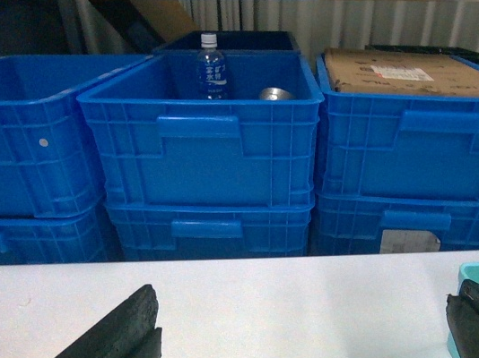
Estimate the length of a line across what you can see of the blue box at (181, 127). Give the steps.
True size ≈ 28.9 cm
Edge pixels: (90, 127), (315, 129)
Apparent size = √((315 − 90)² + (129 − 127)²) = 225 px
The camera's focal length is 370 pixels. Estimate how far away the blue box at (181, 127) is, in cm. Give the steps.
Distance = focal length × true size / apparent size = 370 × 28.9 / 225 = 47.5 cm
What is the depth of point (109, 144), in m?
0.479
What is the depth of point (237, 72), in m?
0.811
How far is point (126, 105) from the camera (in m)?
0.449
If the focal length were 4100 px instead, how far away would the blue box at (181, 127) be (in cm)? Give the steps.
Distance = focal length × true size / apparent size = 4100 × 28.9 / 225 = 526.6 cm
